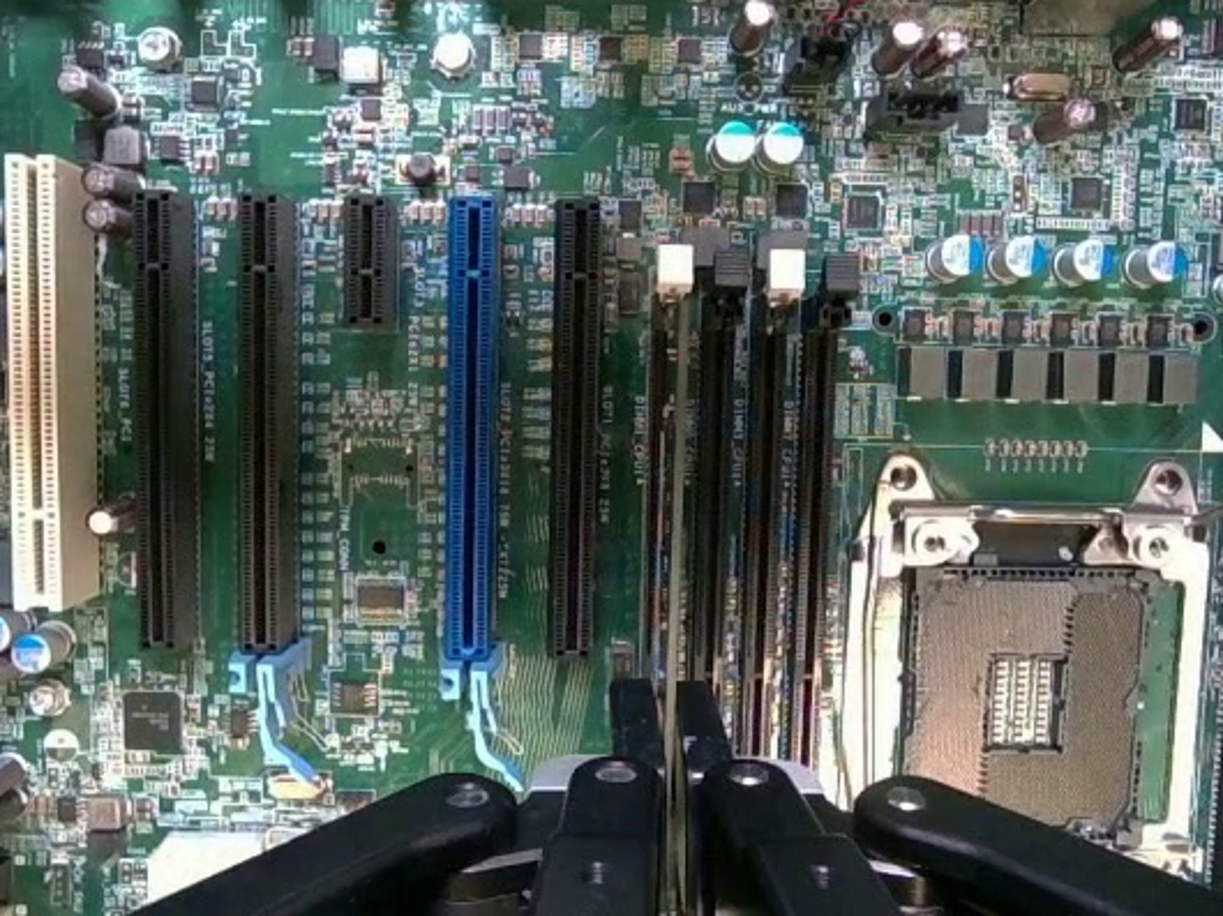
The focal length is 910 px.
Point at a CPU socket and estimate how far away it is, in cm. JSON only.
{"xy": [1021, 684], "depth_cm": 19.0}
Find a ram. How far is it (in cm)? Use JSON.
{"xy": [679, 557], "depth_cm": 18.4}
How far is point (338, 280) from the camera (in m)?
0.184
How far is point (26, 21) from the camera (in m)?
0.178
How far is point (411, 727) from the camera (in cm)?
19.0
